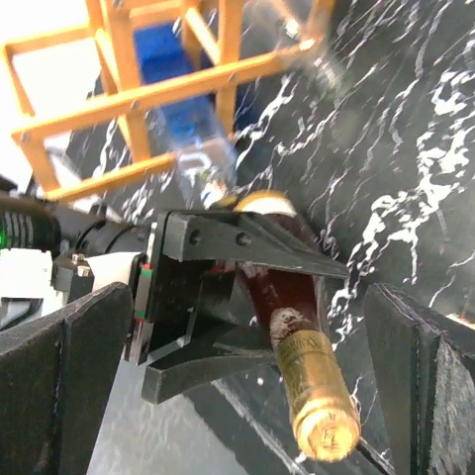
Q: How much farther forward along the gripper's axis is the rack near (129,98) than the fingertips? A rough figure will do. Use a full sentence.
A: Measured along the approach axis, the fingertips are short of the rack by 29 cm.
Q: Does the rack appear on the left or right relative to the tool tip? Use a full sentence.
A: For alignment with the rack, the direction of travel is left.
